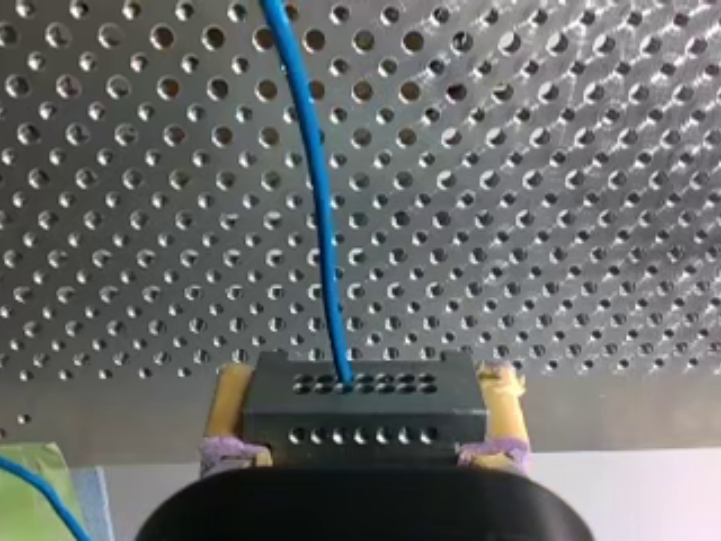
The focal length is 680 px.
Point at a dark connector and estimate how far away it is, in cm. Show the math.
Location: (352, 409)
Endpoints: (244, 408), (483, 408)
Size in pixels = 483 - 244 = 239 px
Actual size ≈ 3.5 cm
Distance from the camera = focal length · actual size / size in pixels = 680 · 3.5 / 239 = 10.0 cm
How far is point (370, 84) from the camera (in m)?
0.29
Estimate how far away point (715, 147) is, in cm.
31.3
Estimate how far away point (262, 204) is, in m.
0.31
